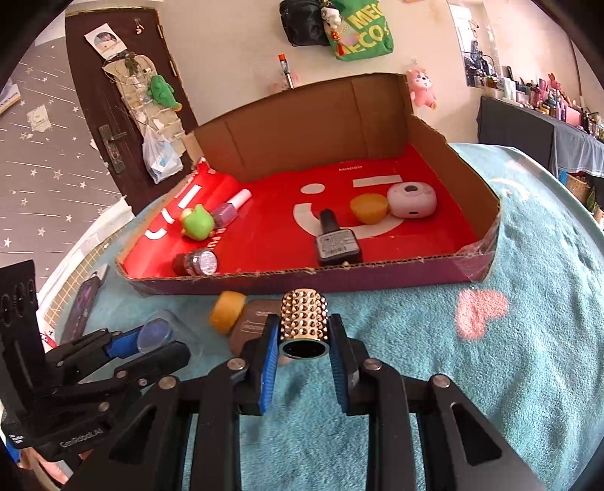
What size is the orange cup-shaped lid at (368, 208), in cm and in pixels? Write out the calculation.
True span ≈ 3.7 cm
Edges: (350, 208), (389, 208)
Span in the image = 389 − 350 = 39 px
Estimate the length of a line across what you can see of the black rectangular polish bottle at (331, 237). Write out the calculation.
True span ≈ 3.3 cm
Edges: (315, 239), (355, 235)
Span in the image = √((355 − 315)² + (239 − 235)²) = 40 px
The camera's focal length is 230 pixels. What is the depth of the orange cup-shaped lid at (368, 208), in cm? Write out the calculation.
Depth = focal length × true span ÷ span in the image = 230 × 3.7 ÷ 39 = 21.8 cm
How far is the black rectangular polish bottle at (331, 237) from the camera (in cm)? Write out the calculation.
Depth = focal length × true span ÷ span in the image = 230 × 3.3 ÷ 40 = 19.0 cm
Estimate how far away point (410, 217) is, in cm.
20.1
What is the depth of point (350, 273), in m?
0.139
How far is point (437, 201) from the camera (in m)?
0.196
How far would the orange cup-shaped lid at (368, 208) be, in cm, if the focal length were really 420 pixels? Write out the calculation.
Depth = focal length × true span ÷ span in the image = 420 × 3.7 ÷ 39 = 39.8 cm
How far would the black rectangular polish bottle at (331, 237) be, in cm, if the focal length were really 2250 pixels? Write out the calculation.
Depth = focal length × true span ÷ span in the image = 2250 × 3.3 ÷ 40 = 185.6 cm
